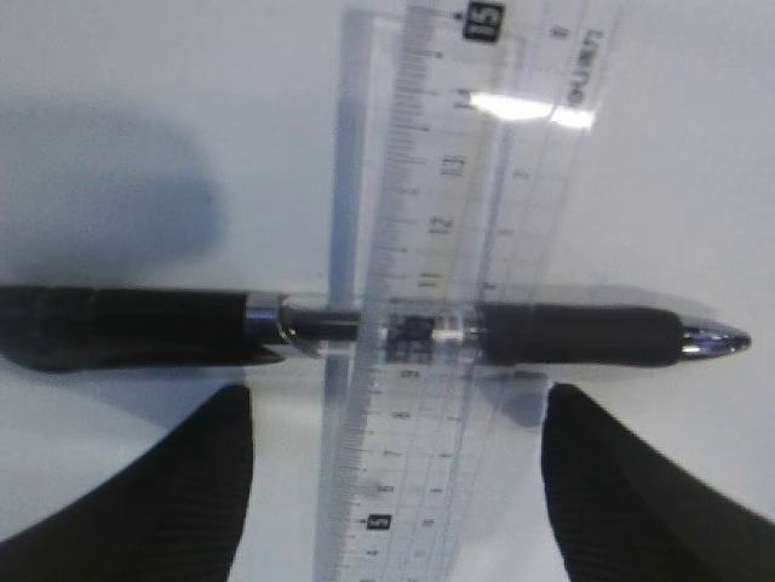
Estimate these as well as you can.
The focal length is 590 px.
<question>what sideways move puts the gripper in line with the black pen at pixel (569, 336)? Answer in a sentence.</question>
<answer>Laterally, the black pen at pixel (569, 336) lies away from the gripper tips by 0.032 meters right.</answer>
